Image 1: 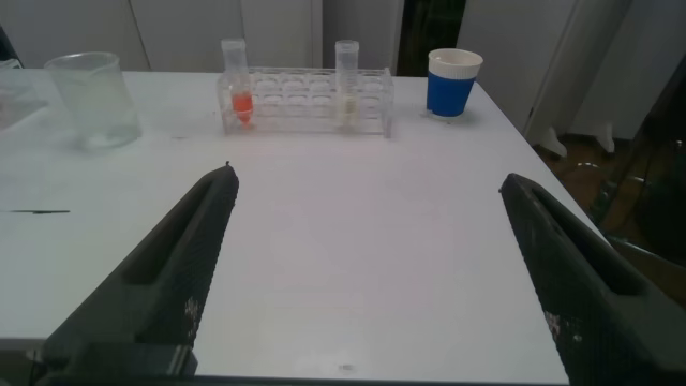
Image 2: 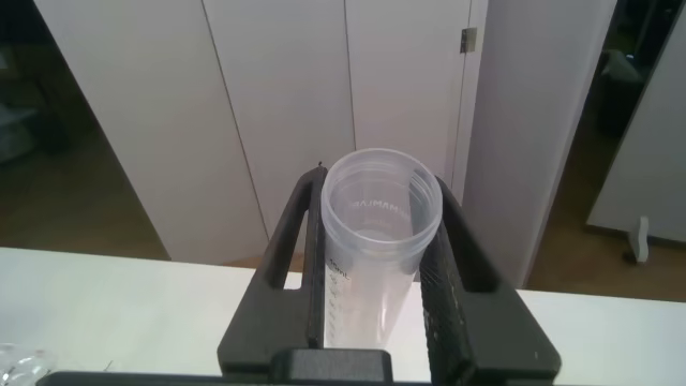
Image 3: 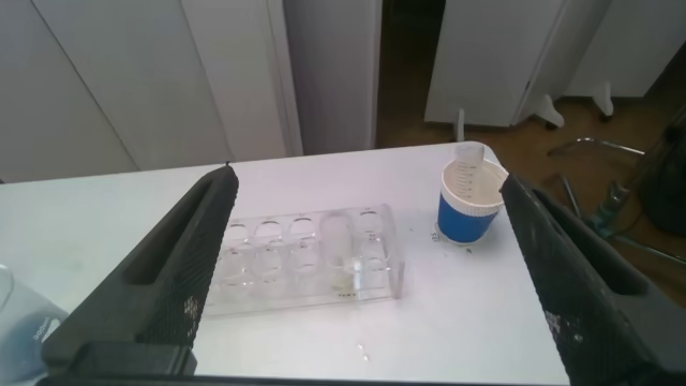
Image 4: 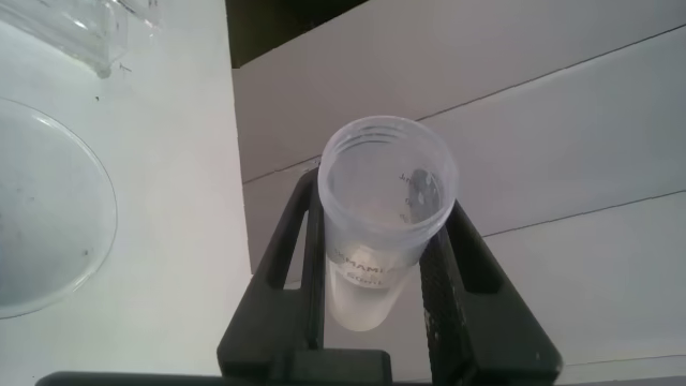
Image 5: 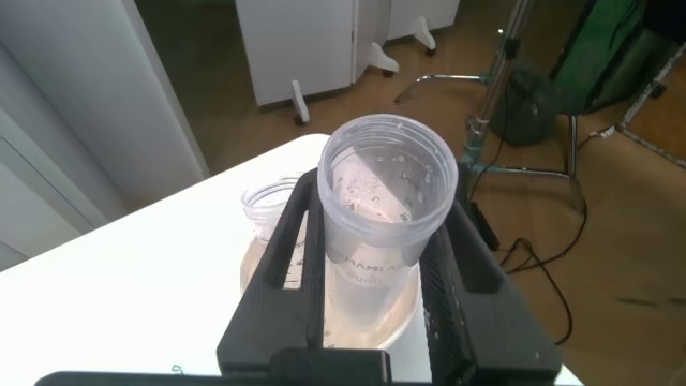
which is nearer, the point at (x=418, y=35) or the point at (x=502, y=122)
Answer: The point at (x=502, y=122), it seems.
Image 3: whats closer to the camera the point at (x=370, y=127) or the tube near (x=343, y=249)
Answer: The tube near (x=343, y=249) is nearer.
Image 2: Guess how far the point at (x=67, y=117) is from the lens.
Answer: 260.2 cm, roughly.
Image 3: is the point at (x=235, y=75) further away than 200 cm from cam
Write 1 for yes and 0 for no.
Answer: 0
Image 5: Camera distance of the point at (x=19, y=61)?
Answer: 70.6 cm.
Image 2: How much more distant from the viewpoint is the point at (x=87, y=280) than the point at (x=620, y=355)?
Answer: It's 14.5 cm farther away.
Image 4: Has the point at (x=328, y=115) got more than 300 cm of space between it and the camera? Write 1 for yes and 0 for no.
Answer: 0
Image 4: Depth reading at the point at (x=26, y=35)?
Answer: 23.7 cm, roughly.
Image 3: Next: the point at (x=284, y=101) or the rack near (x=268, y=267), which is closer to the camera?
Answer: Going with the rack near (x=268, y=267).
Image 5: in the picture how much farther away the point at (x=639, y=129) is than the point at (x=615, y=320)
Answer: Just about 39.6 cm.
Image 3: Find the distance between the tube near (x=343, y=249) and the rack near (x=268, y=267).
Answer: Looks like 9.6 cm.
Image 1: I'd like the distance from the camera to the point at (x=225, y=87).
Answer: Somewhere near 47.5 cm.
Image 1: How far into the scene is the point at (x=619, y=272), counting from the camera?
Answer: Depth: 8.0 cm.
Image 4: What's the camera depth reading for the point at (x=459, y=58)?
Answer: Its depth is about 106.6 cm.
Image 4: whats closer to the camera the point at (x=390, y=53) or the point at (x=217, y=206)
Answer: I'd say the point at (x=217, y=206).
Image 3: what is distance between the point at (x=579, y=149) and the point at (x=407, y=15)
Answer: Around 148.4 cm, point to point.
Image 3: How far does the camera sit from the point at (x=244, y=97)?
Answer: Around 108.9 cm.
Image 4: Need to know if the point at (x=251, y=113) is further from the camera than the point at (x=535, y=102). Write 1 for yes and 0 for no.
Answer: 1
